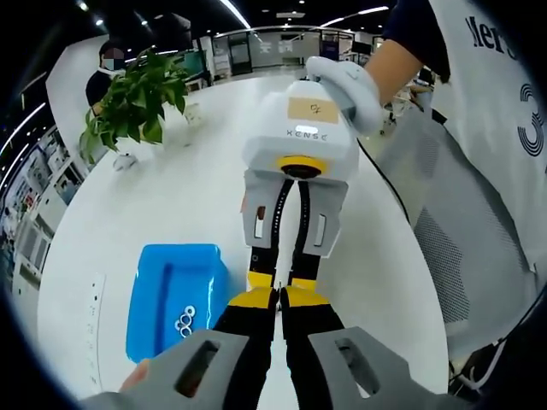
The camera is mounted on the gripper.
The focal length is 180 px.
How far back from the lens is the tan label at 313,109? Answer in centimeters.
8.2 centimeters.

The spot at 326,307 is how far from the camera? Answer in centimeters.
7.6 centimeters.

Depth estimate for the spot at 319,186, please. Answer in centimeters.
14.3 centimeters.

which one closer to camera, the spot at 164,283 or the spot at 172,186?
The spot at 164,283.

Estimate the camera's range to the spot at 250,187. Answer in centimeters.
14.8 centimeters.

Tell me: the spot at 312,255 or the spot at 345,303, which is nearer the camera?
The spot at 312,255.

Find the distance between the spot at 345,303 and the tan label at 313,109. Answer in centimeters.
20.9 centimeters.

